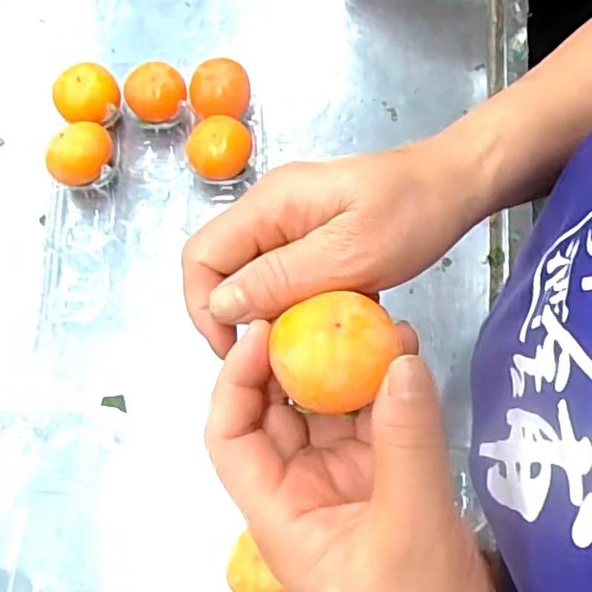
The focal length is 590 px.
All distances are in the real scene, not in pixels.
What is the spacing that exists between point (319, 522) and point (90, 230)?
321mm

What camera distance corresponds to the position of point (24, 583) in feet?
1.212

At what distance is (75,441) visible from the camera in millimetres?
395

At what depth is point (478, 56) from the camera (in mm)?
502

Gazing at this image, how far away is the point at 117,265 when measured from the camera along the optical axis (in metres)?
0.433

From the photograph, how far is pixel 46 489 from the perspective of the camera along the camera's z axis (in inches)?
15.22

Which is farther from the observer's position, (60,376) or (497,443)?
(60,376)

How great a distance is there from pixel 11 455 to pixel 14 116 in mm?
273

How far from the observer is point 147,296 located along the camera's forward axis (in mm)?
431

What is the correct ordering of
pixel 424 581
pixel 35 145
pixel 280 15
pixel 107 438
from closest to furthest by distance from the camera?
1. pixel 424 581
2. pixel 107 438
3. pixel 35 145
4. pixel 280 15

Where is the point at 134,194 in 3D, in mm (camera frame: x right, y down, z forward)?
(-124, -78, 451)

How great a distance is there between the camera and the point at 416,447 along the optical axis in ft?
0.615

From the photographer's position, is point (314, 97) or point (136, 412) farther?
point (314, 97)

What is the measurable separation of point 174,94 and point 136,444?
263 mm

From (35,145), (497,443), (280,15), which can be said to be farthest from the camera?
(280,15)

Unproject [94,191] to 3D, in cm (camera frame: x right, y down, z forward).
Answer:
(-15.2, -7.9, 44.2)

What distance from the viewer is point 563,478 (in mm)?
190

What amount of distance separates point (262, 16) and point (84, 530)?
0.436m

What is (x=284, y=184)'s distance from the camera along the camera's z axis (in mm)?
225

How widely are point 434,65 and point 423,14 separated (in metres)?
0.057

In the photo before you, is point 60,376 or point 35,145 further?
point 35,145

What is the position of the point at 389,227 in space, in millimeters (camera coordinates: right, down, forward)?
(35, -25, 217)

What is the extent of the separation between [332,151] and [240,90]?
0.281 feet
